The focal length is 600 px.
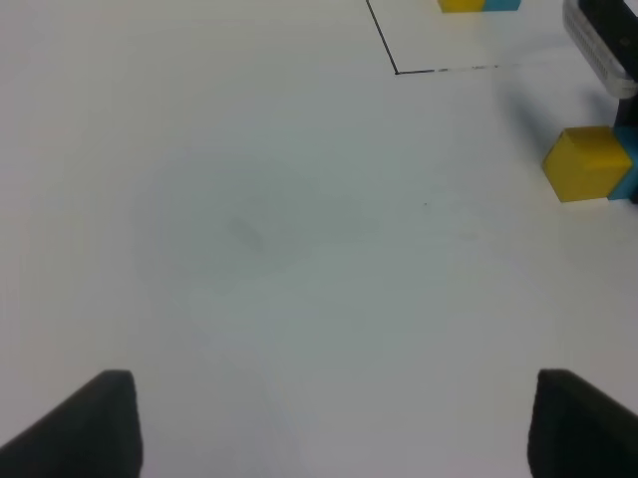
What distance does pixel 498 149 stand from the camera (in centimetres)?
48.7

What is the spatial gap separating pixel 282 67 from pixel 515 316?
28.2 cm

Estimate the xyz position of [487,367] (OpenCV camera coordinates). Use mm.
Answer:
(102, 78, 379)

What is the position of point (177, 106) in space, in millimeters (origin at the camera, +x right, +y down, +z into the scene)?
(-116, -109, 481)

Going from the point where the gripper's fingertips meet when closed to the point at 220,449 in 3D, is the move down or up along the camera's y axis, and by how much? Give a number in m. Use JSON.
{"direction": "down", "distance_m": 0.084}

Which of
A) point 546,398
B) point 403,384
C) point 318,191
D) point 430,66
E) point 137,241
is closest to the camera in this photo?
point 546,398

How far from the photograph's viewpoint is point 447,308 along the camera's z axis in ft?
1.314

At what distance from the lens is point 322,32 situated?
550 mm

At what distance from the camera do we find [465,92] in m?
0.523

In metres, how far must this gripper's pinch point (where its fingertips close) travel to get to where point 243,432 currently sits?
0.238

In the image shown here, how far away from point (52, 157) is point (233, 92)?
0.148 metres

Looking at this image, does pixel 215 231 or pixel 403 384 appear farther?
pixel 215 231

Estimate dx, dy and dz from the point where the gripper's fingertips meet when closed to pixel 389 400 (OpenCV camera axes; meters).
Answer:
(0.035, 0.064, 0.238)

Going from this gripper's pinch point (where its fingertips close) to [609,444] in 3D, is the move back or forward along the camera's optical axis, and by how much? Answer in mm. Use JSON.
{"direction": "back", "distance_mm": 29}

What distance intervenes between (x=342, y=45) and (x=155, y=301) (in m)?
0.293

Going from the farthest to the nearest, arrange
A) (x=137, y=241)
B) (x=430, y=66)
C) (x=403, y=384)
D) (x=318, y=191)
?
(x=430, y=66) > (x=318, y=191) > (x=137, y=241) > (x=403, y=384)

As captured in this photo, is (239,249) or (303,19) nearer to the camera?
(239,249)

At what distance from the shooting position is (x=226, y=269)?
40.2 cm

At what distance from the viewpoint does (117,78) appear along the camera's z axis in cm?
49.3

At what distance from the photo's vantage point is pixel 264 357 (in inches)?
14.55

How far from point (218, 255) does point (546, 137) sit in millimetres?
286

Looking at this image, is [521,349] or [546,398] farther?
[521,349]

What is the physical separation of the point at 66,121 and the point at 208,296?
18.8 centimetres

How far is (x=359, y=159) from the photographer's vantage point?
46.8cm

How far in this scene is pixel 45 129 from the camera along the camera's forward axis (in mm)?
455

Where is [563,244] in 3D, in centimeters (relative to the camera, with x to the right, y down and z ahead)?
(17.3, 0.1, 44.0)

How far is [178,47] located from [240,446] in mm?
344
